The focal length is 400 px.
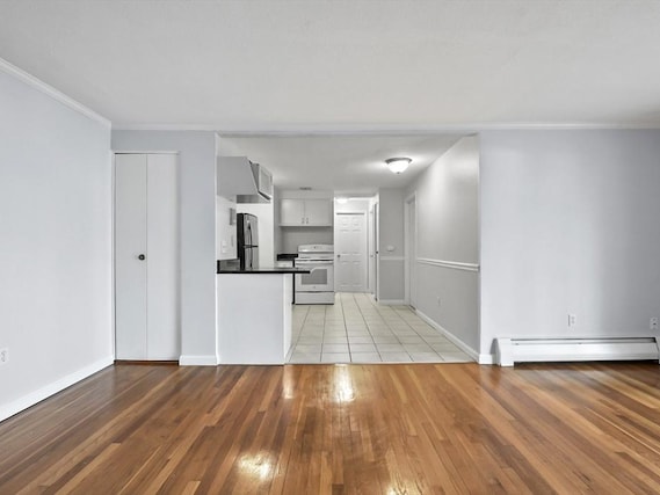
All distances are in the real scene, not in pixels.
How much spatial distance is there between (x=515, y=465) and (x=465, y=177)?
2.89 metres

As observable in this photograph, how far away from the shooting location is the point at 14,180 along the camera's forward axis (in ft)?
8.68

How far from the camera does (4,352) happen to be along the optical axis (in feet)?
8.36

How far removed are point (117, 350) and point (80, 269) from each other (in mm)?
950

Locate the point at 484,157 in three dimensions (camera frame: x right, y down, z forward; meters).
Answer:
(1.47, -0.86, 3.79)

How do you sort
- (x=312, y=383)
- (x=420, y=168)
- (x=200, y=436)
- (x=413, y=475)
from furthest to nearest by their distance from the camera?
(x=420, y=168) > (x=312, y=383) > (x=200, y=436) > (x=413, y=475)

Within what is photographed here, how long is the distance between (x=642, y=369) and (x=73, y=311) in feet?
16.2

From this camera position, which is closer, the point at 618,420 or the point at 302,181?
the point at 618,420

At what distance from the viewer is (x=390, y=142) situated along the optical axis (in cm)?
446

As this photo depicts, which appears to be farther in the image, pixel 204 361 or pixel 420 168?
pixel 420 168

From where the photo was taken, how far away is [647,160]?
379 centimetres

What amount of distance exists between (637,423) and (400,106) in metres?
2.73

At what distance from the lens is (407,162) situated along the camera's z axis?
210 inches

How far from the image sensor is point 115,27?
6.86 feet

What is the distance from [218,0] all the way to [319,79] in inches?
38.8

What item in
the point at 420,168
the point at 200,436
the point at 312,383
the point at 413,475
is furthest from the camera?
the point at 420,168

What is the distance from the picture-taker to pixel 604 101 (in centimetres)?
318

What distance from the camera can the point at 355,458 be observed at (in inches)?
80.5

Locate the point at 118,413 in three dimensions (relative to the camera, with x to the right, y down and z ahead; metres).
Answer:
(-1.41, 1.11, 2.67)

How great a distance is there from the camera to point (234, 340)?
381 cm

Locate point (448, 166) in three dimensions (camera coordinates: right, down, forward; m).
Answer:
(1.44, -0.99, 4.83)

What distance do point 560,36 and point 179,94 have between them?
2546mm

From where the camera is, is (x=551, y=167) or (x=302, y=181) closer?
(x=551, y=167)
